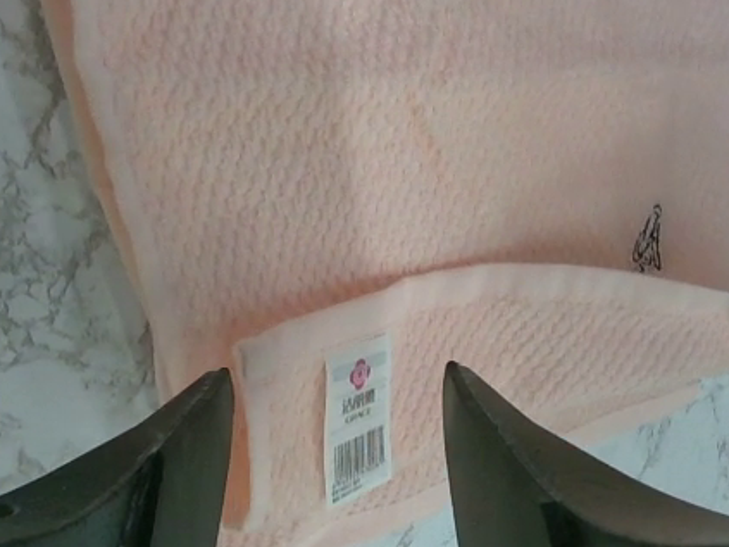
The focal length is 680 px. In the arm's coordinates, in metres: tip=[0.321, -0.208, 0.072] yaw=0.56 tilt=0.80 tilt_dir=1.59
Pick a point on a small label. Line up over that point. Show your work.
Small label: pixel (357, 371)
Going straight down, the gripper lands at: (274, 347)
Error right in the picture ~ 0.029 m
Error up in the picture ~ -0.014 m
Picture right, in the arm's axes = (cos(yaw), sin(yaw)) = (cos(0.56), sin(0.56)) = (0.847, 0.531)
Picture up, in the arm's axes = (-sin(yaw), cos(yaw)) = (-0.531, 0.847)
Move = error right * picture right + error up * picture up = 0.029 * (0.847, 0.531) + (-0.014) * (-0.531, 0.847) = (0.032, 0.004) m
Goal = tip + move = (0.321, -0.208) + (0.032, 0.004) = (0.353, -0.204) m
Length of the move = sqrt(0.032**2 + 0.004**2) = 0.032 m
Lined up before the move (within 0.02 m)? 0.032 >= 0.02, so no
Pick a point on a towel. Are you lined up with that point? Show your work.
Towel: pixel (404, 126)
Going straight down, the gripper lands at: (274, 347)
Error right in the picture ~ 0.053 m
Error up in the picture ~ 0.058 m
Picture right, in the arm's axes = (cos(yaw), sin(yaw)) = (cos(0.56), sin(0.56)) = (0.847, 0.531)
Picture up, in the arm's axes = (-sin(yaw), cos(yaw)) = (-0.531, 0.847)
Move = error right * picture right + error up * picture up = 0.053 * (0.847, 0.531) + 0.058 * (-0.531, 0.847) = (0.014, 0.077) m
Goal = tip + move = (0.321, -0.208) + (0.014, 0.077) = (0.335, -0.131) m
Length of the move = sqrt(0.014**2 + 0.077**2) = 0.078 m
Lined up (within 0.02 m)? 0.078 >= 0.02, so no
